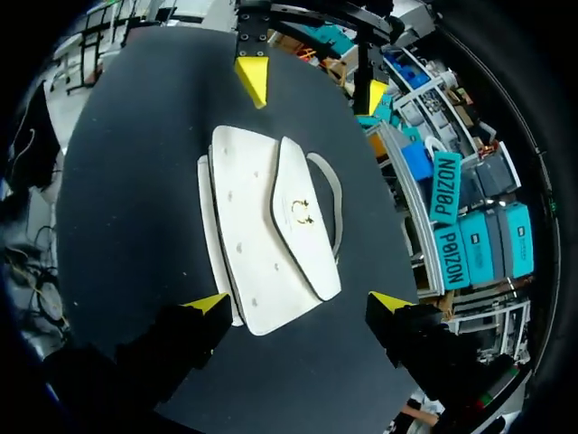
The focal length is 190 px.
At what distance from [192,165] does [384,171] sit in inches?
67.95

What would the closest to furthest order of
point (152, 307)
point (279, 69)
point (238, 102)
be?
point (152, 307) < point (238, 102) < point (279, 69)

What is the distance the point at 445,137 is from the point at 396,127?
80.4 centimetres

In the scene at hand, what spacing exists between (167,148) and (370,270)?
0.385 m

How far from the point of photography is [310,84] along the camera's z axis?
1.452 ft

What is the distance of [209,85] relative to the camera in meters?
0.233

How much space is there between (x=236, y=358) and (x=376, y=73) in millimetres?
307

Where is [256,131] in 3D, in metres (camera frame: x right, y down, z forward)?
(-0.066, -0.145, 0.269)

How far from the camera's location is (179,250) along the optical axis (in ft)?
0.535

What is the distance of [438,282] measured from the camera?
768 mm

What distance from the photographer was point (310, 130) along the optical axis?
357mm

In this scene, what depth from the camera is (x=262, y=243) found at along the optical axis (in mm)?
163

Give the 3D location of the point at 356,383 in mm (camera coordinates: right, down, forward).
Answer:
(101, 282, 239)

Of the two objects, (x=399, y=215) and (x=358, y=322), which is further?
(x=399, y=215)

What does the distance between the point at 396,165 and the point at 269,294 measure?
965 mm

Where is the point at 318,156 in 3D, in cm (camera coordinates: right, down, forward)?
(3.4, -12.1, 32.7)

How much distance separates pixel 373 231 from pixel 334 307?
0.200 meters

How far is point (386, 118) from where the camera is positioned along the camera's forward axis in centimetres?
178.4

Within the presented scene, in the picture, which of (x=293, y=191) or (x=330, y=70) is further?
(x=330, y=70)

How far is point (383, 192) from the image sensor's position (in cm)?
48.4

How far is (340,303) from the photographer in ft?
0.895

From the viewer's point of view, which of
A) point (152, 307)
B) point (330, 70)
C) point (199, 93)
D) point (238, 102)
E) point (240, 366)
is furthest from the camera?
point (330, 70)

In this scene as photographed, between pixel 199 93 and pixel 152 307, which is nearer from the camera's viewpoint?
pixel 152 307
